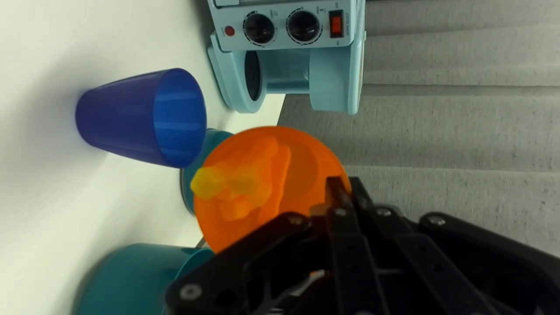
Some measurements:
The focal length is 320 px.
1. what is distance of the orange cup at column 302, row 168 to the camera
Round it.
The camera's distance to the orange cup at column 302, row 168 comes out to 18 cm.
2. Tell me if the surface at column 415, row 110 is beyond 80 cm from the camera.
yes
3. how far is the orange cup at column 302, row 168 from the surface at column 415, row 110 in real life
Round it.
The direct distance between the surface at column 415, row 110 and the orange cup at column 302, row 168 works out to 106 cm.
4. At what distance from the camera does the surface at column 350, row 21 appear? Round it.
In camera coordinates, the surface at column 350, row 21 has a depth of 37 cm.
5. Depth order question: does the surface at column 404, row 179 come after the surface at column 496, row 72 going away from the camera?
no
